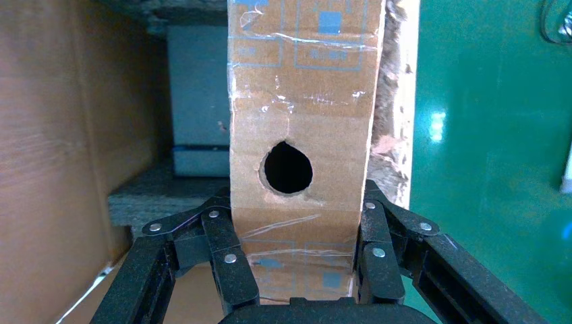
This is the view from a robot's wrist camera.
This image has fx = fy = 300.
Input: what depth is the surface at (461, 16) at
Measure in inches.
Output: 13.0 inches.
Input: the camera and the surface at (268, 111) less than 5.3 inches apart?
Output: Yes.
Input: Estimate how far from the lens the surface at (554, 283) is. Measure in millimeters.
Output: 442 millimeters.
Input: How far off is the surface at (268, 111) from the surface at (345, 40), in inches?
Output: 1.3 inches.
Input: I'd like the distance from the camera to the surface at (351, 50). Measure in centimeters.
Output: 9.1 centimeters.
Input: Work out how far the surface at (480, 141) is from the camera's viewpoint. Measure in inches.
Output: 14.7 inches.
